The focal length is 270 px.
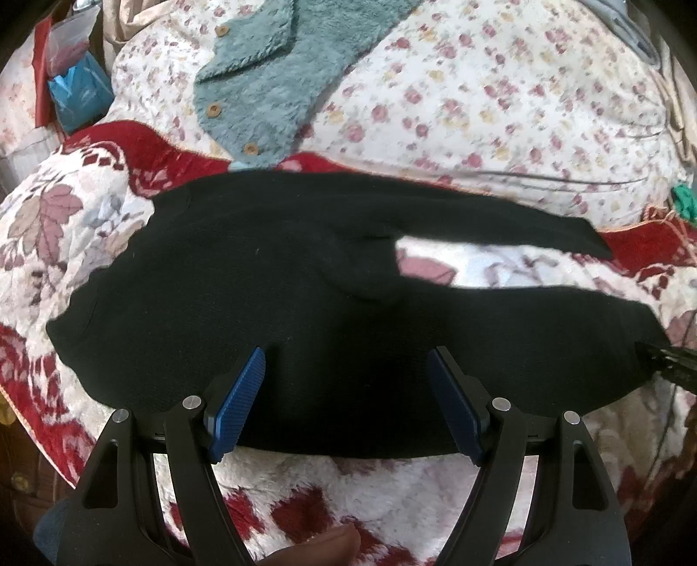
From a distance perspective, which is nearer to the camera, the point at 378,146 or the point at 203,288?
the point at 203,288

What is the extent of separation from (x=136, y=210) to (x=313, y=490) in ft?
1.356

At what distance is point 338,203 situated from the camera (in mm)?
224

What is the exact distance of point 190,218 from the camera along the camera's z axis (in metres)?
0.217

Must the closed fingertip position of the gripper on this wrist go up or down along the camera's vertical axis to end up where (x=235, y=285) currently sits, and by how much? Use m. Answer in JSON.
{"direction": "up", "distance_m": 0.034}

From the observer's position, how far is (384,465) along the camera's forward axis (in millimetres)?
116

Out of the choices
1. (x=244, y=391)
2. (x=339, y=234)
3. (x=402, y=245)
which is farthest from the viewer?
(x=402, y=245)

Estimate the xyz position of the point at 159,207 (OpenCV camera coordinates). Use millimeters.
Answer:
(-217, -90, 250)

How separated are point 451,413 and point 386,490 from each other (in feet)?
0.220

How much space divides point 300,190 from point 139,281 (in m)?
0.169

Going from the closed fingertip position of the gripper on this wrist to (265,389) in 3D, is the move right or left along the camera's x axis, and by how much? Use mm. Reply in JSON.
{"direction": "left", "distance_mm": 41}

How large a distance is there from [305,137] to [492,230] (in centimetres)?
30.8

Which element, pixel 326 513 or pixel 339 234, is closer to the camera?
pixel 326 513

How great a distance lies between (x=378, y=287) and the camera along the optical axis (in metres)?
0.180

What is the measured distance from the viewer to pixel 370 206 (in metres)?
0.224

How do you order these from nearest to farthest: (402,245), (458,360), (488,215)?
(458,360) < (402,245) < (488,215)

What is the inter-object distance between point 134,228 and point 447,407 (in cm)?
36.3

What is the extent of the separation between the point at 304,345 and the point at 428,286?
9.8 centimetres

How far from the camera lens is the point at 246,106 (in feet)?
1.125

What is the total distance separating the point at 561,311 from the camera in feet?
0.541

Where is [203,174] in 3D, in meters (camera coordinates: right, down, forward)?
(-0.230, -0.179, 0.366)

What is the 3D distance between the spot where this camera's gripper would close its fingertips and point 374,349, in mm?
25

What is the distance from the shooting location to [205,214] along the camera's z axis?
8.69 inches

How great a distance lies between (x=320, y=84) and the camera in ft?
1.028

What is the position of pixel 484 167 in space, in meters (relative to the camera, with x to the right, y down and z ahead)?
(0.215, -0.181, 0.346)

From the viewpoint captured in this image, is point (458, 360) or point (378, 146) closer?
point (458, 360)

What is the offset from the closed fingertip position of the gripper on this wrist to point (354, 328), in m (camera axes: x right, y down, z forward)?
(0.006, -0.009, 0.026)
